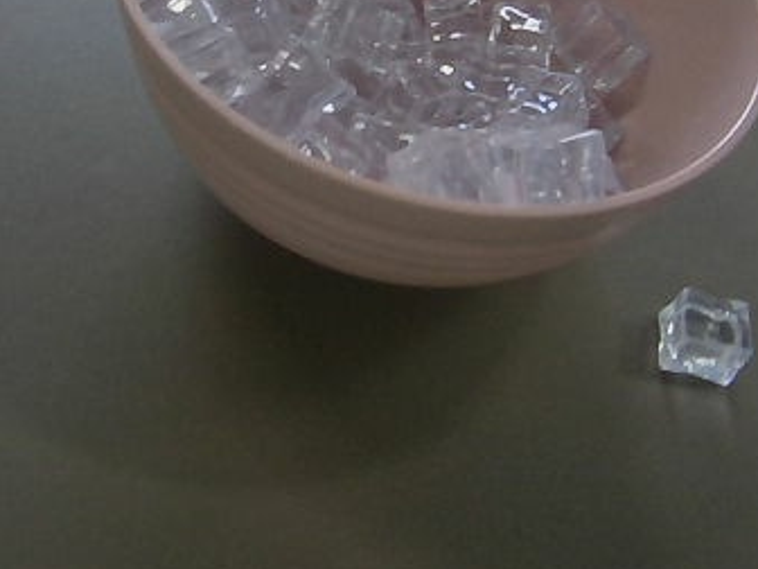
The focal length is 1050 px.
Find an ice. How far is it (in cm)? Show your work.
Position in the image: (704, 342)
Endpoints: (659, 324), (753, 347)
Span in the image = sqrt((753 - 659)^2 + (347 - 324)^2) = 97 px
Real span ≈ 3.1 cm
Depth = focal length * real span / span in the image = 1050 * 3.1 / 97 = 33.6 cm
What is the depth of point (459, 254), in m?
0.271
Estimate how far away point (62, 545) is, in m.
0.285
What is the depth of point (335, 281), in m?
0.350
